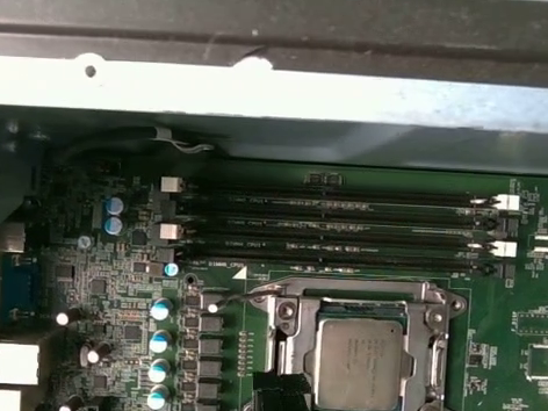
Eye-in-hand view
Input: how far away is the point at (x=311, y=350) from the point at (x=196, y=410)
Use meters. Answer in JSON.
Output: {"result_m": 0.060}
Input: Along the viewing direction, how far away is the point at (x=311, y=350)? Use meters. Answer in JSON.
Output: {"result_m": 0.209}
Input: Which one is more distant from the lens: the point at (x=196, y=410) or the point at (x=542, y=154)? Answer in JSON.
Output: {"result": "point at (x=196, y=410)"}
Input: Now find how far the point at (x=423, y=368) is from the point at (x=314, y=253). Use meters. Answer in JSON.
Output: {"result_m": 0.073}
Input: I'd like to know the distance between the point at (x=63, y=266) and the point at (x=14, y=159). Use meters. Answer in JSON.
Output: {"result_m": 0.072}
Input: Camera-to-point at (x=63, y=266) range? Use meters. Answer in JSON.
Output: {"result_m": 0.208}
